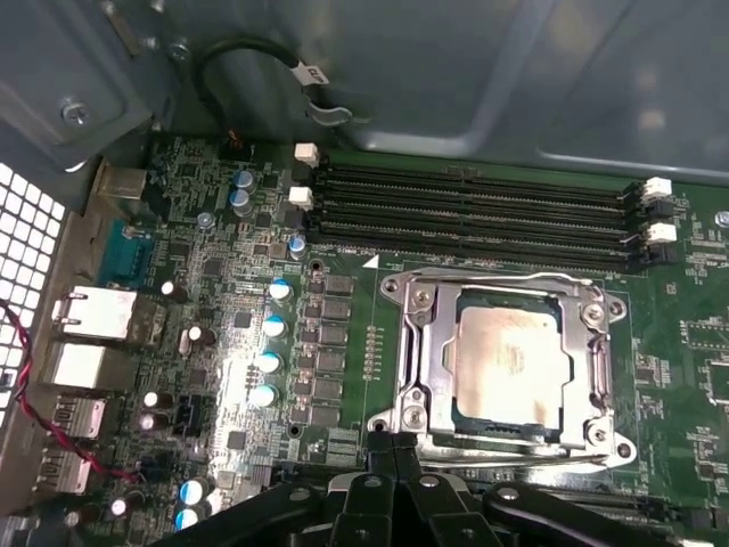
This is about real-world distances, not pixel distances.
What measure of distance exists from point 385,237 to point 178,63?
0.332 ft

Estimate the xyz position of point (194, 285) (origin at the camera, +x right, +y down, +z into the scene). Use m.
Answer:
(-0.069, 0.003, 0.186)

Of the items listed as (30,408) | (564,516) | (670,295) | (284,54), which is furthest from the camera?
(670,295)

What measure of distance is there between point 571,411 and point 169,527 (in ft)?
0.505

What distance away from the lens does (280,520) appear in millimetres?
95

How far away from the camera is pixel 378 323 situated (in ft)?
0.602

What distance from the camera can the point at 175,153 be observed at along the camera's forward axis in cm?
20.3

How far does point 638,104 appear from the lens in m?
0.163

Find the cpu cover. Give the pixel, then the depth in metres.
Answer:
(423,343), 0.177 metres

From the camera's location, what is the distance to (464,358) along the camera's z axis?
0.174 meters

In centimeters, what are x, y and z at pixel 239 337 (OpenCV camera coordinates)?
(-4.9, 2.4, 18.1)

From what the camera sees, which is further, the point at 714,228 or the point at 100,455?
the point at 714,228

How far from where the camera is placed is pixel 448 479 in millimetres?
115

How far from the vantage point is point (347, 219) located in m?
0.193

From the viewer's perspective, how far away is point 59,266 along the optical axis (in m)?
0.152

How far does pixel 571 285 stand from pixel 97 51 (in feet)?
0.606

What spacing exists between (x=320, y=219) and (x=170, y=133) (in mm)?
83

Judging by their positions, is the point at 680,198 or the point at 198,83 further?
the point at 680,198
